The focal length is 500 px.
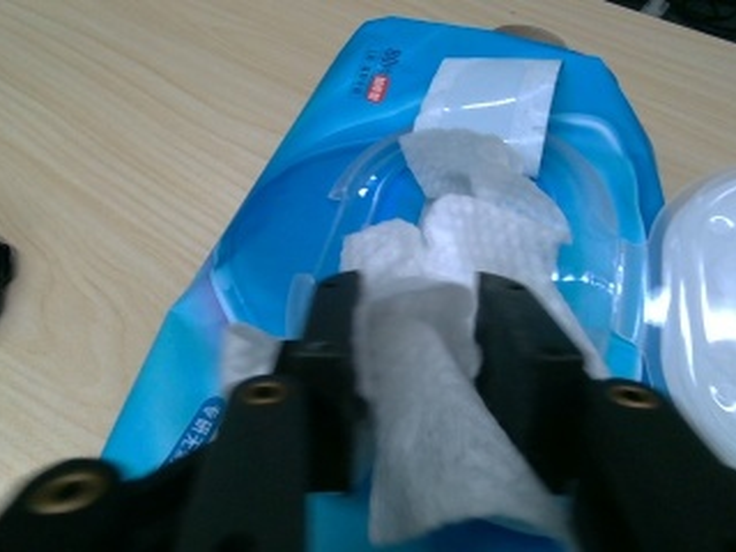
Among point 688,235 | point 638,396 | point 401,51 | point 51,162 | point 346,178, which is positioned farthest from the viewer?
point 51,162

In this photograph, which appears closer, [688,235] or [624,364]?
[624,364]

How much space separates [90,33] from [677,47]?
35.1 centimetres

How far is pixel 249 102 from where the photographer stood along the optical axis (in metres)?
0.259

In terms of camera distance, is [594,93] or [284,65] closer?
[594,93]

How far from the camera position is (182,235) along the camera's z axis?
0.684 ft

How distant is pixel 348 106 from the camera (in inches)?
6.35

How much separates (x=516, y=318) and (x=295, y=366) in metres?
0.035

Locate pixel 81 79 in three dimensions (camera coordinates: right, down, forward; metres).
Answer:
(-0.154, -0.106, 0.266)

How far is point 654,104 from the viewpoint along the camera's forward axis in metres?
0.269

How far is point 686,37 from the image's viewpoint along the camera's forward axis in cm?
31.0

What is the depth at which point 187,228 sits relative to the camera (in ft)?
0.691

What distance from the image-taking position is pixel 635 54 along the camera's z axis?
11.67 inches

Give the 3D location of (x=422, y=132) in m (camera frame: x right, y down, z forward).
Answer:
(0.015, -0.041, 0.141)

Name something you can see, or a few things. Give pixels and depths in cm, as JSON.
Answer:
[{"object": "white wipe", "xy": [456, 217], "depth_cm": 10.1}]

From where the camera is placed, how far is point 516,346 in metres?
0.073

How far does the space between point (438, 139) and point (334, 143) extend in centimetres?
3.9

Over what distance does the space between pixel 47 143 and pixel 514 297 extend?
0.243m
